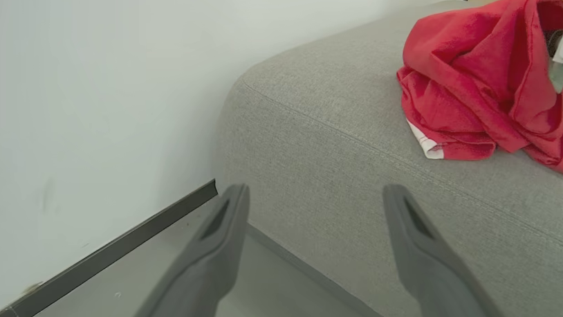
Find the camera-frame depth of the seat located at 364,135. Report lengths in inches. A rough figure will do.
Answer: It's about 15 inches away.
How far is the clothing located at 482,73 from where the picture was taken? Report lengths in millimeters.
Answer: 303 millimeters, roughly.
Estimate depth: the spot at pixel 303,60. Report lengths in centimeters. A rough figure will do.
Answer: It's 48 centimeters away.
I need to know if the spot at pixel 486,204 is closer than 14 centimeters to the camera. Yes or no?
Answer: No
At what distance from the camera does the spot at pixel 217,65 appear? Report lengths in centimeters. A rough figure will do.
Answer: Maybe 56 centimeters.
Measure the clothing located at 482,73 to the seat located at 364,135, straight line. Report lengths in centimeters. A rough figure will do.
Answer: About 13 centimeters, straight-line.
